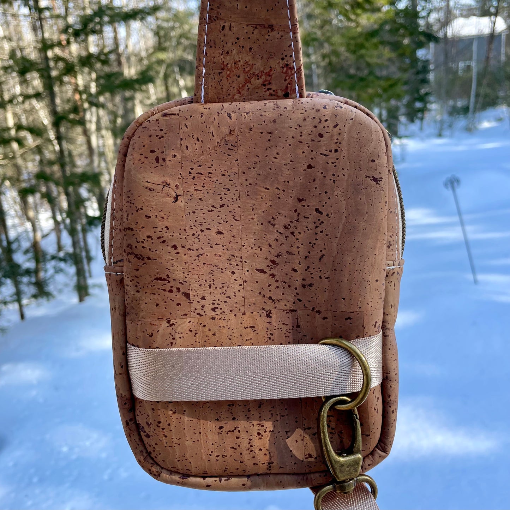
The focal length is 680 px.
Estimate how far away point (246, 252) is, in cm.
33.6
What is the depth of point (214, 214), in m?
0.33
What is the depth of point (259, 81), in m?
0.34
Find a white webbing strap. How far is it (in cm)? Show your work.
Position in the image: (250, 372)
Opposite edges: (129, 373), (380, 365)
Size in the image = √((380 − 129)² + (373 − 365)²) = 251 px
True size ≈ 12.3 cm
Distance = focal length × true size / size in the image = 680 × 12.3 / 251 = 33.3 cm
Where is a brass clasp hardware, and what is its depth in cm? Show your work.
Position in the image: (345, 457)
Opposite edges: (333, 397), (349, 491)
Size in the image = √((349 − 333)² + (491 − 397)²) = 95 px
True size ≈ 4.7 cm
Distance = focal length × true size / size in the image = 680 × 4.7 / 95 = 33.6 cm
